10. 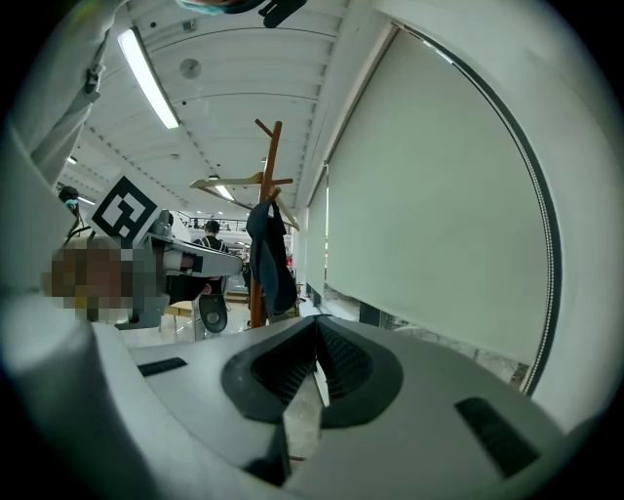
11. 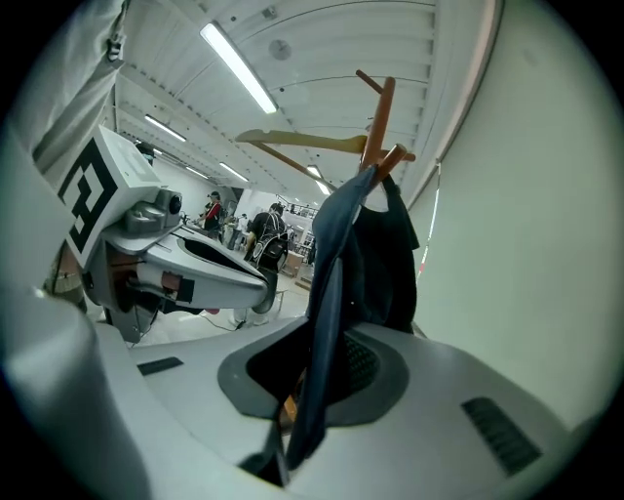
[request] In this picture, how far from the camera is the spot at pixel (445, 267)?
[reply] ~0.87 m.
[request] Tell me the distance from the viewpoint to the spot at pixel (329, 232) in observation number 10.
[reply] ~1.77 m.
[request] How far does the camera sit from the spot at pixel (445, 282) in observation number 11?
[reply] ~0.81 m.
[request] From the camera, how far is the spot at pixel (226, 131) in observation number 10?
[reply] ~1.71 m.
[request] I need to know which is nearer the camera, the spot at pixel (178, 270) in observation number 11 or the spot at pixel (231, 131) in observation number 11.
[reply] The spot at pixel (178, 270) in observation number 11.
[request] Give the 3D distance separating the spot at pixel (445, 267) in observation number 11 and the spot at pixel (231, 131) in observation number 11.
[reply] ~4.38 m.
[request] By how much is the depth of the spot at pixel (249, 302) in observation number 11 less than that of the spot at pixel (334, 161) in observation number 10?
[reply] 1.57 m.
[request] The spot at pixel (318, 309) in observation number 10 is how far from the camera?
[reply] ~2.51 m.
